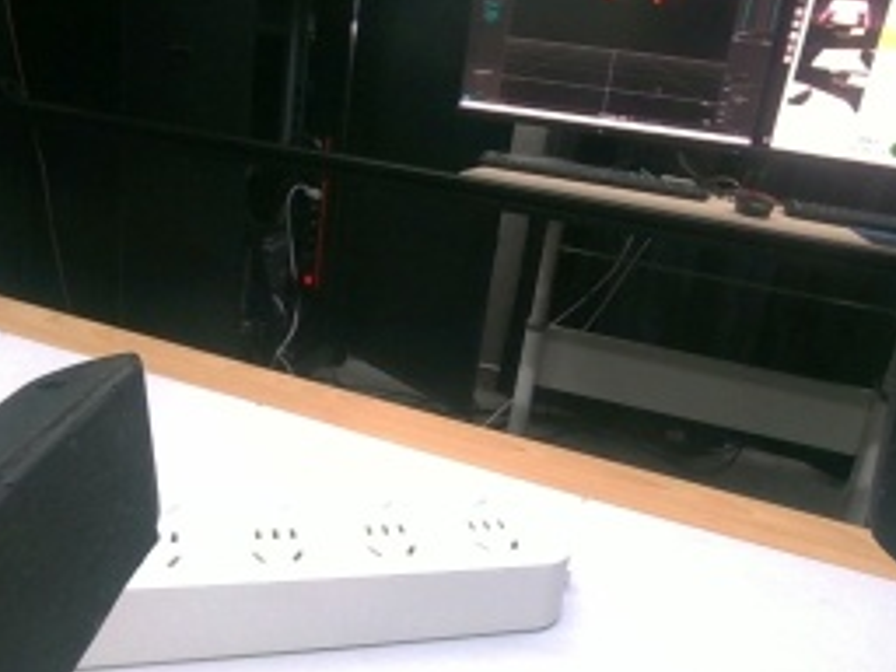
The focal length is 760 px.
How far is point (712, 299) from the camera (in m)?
2.088
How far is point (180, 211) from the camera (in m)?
1.682
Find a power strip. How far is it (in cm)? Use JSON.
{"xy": [288, 579], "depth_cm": 26.3}
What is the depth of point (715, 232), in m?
1.136
